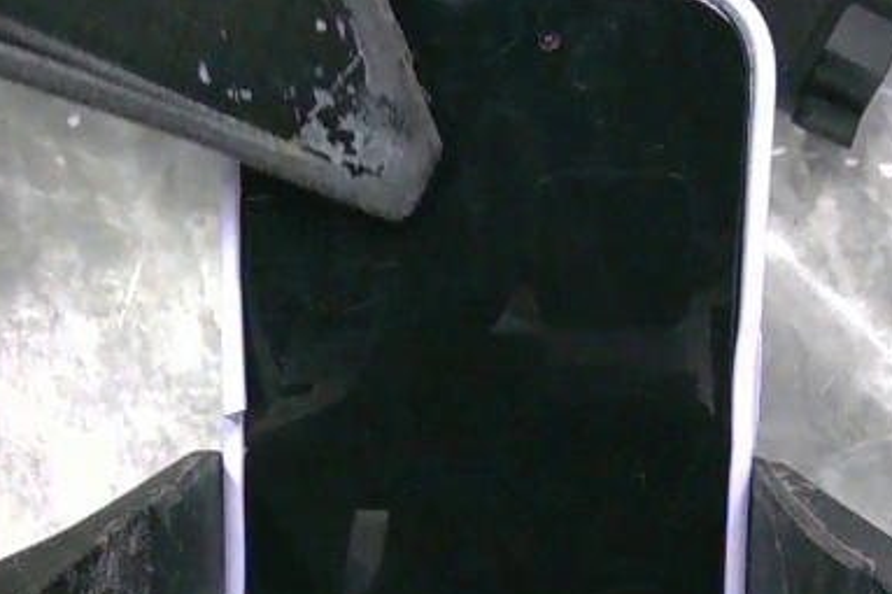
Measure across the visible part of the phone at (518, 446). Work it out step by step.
Actual span ≈ 7.5 cm
Endpoints: (225, 438), (751, 453)
Apparent span = √((751 − 225)² + (453 − 438)²) = 526 px
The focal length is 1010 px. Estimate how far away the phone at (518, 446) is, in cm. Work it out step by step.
Depth = focal length × actual span ÷ apparent span = 1010 × 7.5 ÷ 526 = 14.4 cm
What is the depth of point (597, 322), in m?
0.140
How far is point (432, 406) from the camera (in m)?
0.143
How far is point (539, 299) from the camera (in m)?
0.141
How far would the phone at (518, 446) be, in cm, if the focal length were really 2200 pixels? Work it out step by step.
Depth = focal length × actual span ÷ apparent span = 2200 × 7.5 ÷ 526 = 31.4 cm
